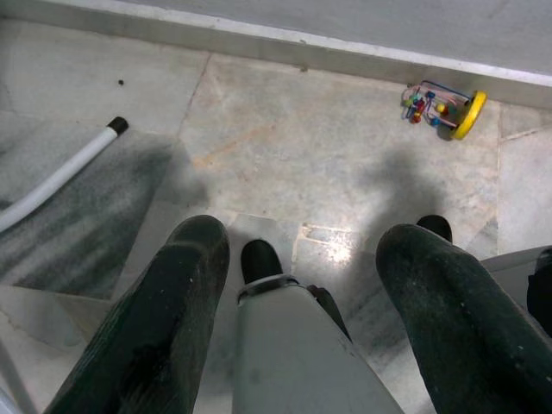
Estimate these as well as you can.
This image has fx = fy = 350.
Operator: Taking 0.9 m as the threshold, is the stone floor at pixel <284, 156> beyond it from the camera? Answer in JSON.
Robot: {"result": false}
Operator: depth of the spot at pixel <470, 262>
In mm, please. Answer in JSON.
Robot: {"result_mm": 73}
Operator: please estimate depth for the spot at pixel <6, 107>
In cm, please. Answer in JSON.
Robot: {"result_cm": 65.5}
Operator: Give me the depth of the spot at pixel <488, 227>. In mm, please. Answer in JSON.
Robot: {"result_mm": 655}
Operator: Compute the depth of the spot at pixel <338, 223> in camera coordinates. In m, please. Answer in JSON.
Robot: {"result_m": 0.652}
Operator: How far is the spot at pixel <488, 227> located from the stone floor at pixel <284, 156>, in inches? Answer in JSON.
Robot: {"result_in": 15.9}
